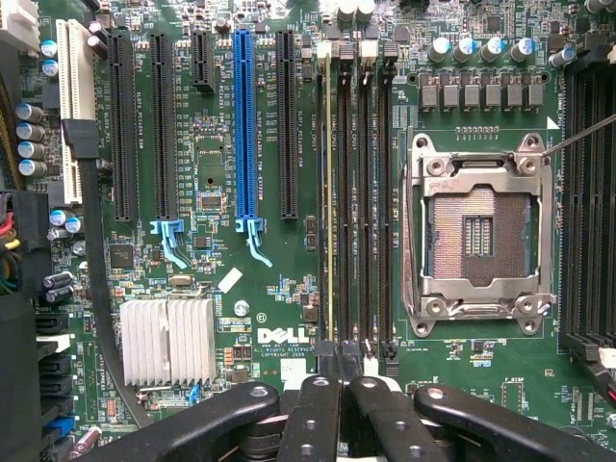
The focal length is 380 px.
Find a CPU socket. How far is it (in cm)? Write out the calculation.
Location: (475, 233)
Edges: (475, 152), (478, 318)
Size in pixels = sqrt((478 - 475)^2 + (318 - 152)^2) = 166 px
Actual size ≈ 8.4 cm
Distance = focal length * actual size / size in pixels = 380 * 8.4 / 166 = 19.2 cm
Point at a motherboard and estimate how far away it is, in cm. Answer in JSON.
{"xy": [321, 168], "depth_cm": 19.0}
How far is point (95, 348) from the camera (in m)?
0.199
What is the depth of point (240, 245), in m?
0.195
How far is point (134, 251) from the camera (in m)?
0.195
